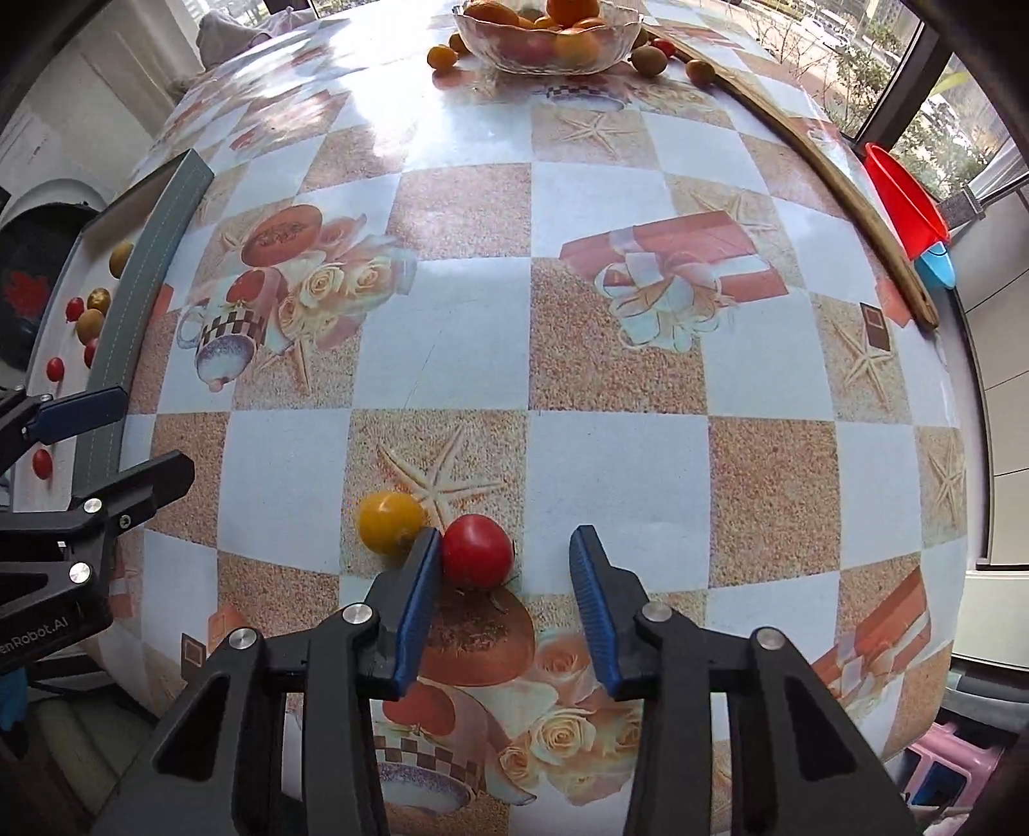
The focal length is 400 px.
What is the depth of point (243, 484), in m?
0.14
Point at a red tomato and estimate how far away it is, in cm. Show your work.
Pixel: (478, 550)
Opposite edges: (478, 514), (478, 590)
Size in pixels = 590 - 514 = 76 px
Actual size ≈ 2.3 cm
Depth = focal length * actual size / size in pixels = 400 * 2.3 / 76 = 12.1 cm
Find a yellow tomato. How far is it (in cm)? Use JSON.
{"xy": [388, 522], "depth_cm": 11.9}
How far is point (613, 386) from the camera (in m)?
0.14
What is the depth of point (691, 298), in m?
0.14
